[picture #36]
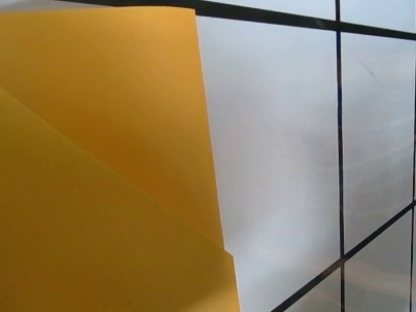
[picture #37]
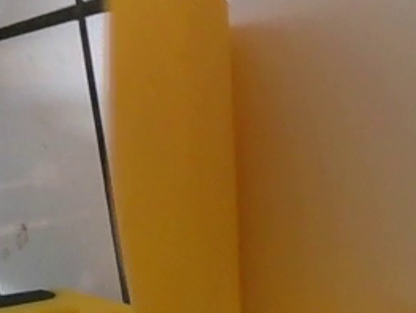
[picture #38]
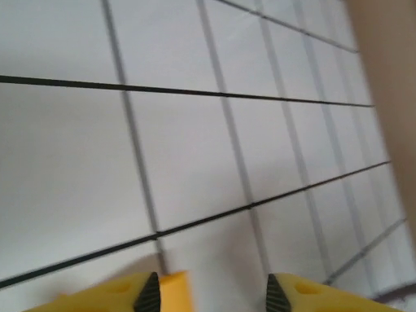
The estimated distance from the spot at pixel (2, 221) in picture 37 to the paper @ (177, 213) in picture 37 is 15.2 cm.
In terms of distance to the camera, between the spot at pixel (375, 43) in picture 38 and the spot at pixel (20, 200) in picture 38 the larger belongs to the spot at pixel (375, 43) in picture 38.
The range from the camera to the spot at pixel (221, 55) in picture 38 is 30.1 cm.
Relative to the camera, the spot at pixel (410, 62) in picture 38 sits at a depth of 58.0 cm.
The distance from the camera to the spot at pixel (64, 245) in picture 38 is 16.6 cm.
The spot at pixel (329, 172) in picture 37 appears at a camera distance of 10.8 cm.
